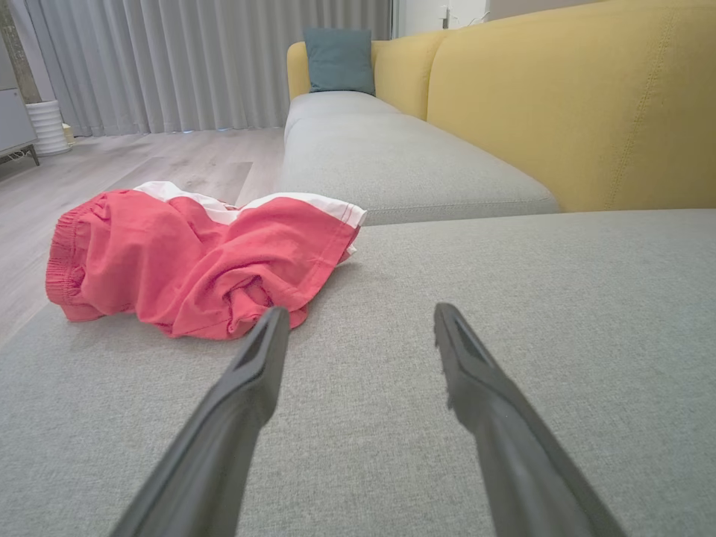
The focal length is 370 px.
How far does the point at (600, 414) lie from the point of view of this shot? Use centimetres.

Approximately 21.8 centimetres.

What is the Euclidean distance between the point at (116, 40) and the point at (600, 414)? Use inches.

Approximately 166.0 inches.

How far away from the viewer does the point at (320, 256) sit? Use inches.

Approximately 13.3 inches.

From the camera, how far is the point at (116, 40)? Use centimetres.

Approximately 313.3 centimetres.

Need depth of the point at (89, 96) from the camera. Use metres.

Approximately 3.305 metres.

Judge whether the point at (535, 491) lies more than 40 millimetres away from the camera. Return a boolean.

True

